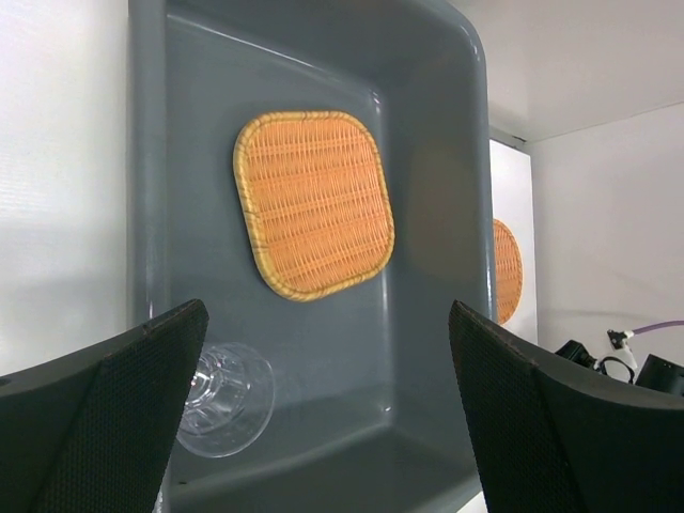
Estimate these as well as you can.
Q: Would a leftward sideways sweep of the gripper, in the camera's view, be the direction that could clip the cup?
[A] no [B] yes
A: B
Q: Does dragging the cup rightward take it away from the middle of the image?
[A] yes [B] no
A: B
